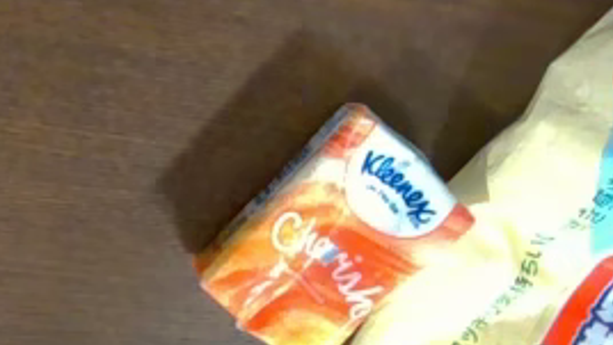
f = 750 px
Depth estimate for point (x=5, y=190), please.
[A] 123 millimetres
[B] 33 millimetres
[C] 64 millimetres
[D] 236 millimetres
D
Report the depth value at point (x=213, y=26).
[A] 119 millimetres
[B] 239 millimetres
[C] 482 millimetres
B
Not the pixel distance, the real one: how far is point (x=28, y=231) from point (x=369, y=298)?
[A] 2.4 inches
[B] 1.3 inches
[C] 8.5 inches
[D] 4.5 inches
D
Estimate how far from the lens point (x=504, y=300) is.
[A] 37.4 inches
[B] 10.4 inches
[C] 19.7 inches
B
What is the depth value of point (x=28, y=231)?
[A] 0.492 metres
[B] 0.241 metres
B
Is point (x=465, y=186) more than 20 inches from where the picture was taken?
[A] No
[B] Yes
A
